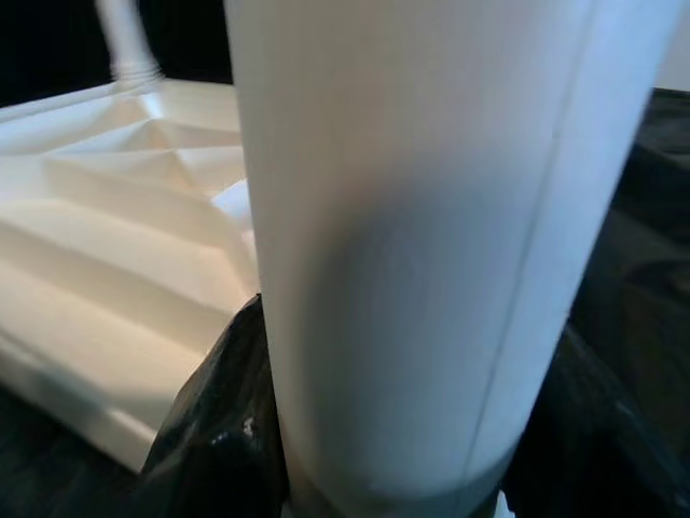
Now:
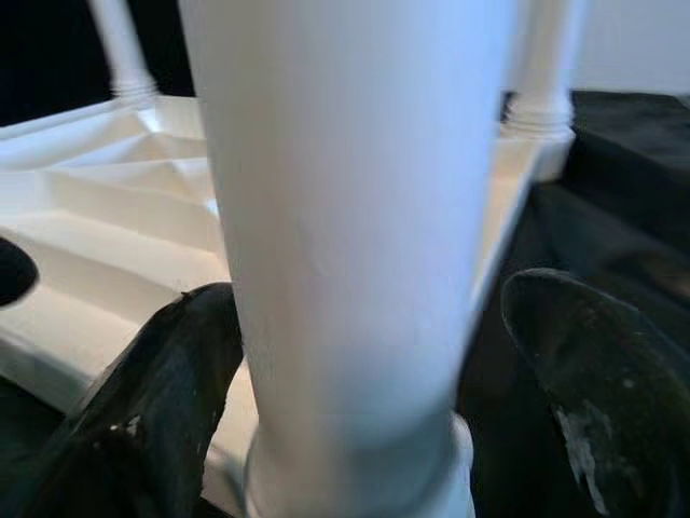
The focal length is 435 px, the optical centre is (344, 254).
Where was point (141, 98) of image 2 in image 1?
[143, 82]
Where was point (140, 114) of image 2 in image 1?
[142, 99]
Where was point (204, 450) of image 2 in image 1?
on the gripper
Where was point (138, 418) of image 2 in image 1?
on the gripper
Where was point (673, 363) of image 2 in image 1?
on the gripper
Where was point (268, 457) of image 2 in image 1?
out of view
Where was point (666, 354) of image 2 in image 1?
on the gripper
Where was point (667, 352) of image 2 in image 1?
on the gripper
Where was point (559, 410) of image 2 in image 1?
on the gripper
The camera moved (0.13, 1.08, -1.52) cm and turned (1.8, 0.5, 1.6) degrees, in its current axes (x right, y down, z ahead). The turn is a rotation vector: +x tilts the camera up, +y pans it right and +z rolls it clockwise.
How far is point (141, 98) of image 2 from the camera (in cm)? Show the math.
In image 1: (143, 82)
Lens distortion: small
Without the rotation = (143, 82) rotated by (-1.8, -0.5, -1.6) degrees = (136, 103)
Shift in x = 136 - 141 = -5 px, too small to triangulate
Estimated depth ~ 47.4 cm
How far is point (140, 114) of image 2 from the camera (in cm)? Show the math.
In image 1: (142, 99)
Lens distortion: small
Without the rotation = (142, 99) rotated by (-1.8, -0.5, -1.6) degrees = (135, 119)
Shift in x = 135 - 140 = -5 px, too small to triangulate
Estimated depth ~ 43.9 cm
